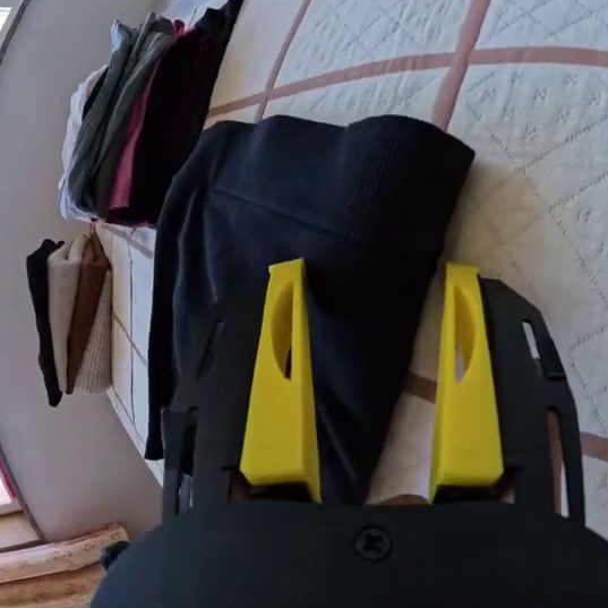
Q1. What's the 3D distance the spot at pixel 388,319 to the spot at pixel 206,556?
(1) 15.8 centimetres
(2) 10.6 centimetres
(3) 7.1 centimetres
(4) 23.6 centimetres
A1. (2) 10.6 centimetres

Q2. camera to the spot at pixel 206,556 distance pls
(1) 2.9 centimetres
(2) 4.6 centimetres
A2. (2) 4.6 centimetres

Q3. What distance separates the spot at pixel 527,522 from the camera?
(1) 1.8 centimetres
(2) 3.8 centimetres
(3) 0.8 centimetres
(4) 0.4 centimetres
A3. (2) 3.8 centimetres

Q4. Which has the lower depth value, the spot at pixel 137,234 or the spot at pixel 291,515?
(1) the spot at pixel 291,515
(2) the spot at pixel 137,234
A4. (1) the spot at pixel 291,515

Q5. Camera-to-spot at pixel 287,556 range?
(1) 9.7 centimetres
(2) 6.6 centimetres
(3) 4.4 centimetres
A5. (3) 4.4 centimetres

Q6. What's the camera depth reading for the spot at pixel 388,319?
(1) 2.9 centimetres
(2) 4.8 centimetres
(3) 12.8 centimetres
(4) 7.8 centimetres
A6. (3) 12.8 centimetres

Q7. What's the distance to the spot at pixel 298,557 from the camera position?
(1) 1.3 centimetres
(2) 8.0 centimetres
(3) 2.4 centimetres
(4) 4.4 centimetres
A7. (4) 4.4 centimetres

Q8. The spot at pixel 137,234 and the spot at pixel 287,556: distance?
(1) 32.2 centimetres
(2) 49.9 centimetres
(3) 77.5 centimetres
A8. (2) 49.9 centimetres

